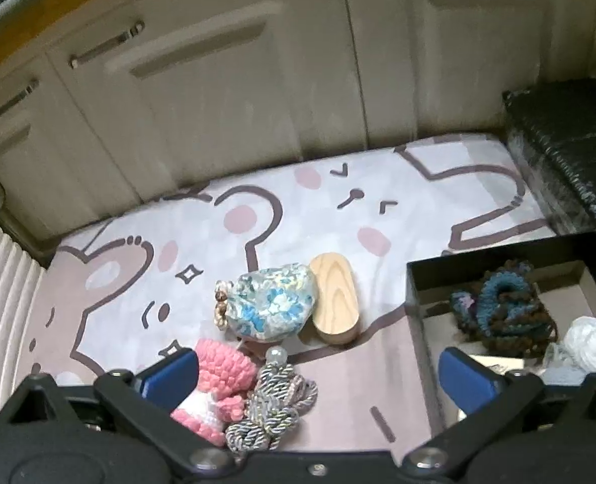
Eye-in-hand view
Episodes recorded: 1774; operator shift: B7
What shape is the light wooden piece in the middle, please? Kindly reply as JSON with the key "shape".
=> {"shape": "elongated oval"}
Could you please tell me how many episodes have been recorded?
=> 1774 episodes
Which is closer: pixel column 21, row 341, pixel column 225, row 353? Reply in plain English.
=> Of pixel column 225, row 353 and pixel column 21, row 341, the one nearer the lens is pixel column 225, row 353.
please estimate depth for the oval wooden box @ column 337, row 297
Reply in plain English.
=> The range from the camera to the oval wooden box @ column 337, row 297 is 34.4 centimeters.
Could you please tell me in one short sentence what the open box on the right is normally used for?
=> It is normally used for holding and storing things.
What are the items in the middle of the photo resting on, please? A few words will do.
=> A mat printed with cartoon animals
Between the cartoon-bear printed mat @ column 123, row 307 and the black open cardboard box @ column 505, row 254, which is nearer the lens? Reply in plain English.
=> Of the black open cardboard box @ column 505, row 254 and the cartoon-bear printed mat @ column 123, row 307, the one in front from the camera's view is the black open cardboard box.
distance camera the blue floral fabric pouch @ column 274, row 302
Reply in plain English.
=> By my estimate, the blue floral fabric pouch @ column 274, row 302 is 32.1 centimeters from the camera.
